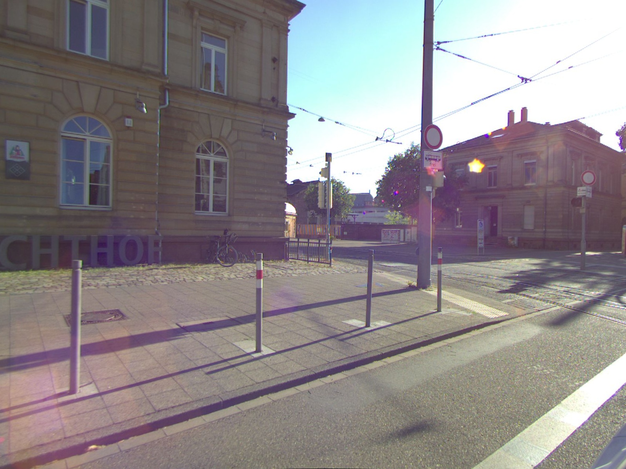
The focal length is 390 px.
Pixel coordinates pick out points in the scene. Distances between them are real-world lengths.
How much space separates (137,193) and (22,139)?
10.3 feet

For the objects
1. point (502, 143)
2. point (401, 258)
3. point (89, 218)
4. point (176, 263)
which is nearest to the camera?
point (89, 218)

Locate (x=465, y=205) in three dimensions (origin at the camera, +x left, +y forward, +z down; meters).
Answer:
(-15.67, 39.28, -2.84)

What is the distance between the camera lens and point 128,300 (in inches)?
278

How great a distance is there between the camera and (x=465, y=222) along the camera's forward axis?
39.3 meters

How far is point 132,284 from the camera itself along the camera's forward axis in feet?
28.8

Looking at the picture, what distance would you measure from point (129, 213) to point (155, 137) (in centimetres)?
253

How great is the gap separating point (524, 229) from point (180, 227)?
31.6 meters

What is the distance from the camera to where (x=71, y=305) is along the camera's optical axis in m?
6.58

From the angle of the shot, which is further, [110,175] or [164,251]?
[164,251]

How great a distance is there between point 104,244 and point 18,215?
2194 millimetres

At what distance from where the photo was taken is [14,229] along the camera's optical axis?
10704 mm

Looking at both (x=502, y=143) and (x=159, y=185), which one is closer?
(x=159, y=185)

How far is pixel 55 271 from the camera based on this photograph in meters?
10.4

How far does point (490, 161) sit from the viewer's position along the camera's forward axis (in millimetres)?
37168

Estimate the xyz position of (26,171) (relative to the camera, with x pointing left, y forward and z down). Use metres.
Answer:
(7.73, 10.77, -1.64)

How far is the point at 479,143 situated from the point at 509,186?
567 cm

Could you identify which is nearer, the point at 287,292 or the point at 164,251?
the point at 287,292

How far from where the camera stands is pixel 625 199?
4087 cm

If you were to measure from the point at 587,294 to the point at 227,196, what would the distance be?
38.8ft

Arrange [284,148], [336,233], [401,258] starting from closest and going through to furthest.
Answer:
1. [284,148]
2. [401,258]
3. [336,233]

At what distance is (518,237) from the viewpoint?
3449cm

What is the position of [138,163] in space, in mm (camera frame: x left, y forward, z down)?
(5491, 12434, -2149)
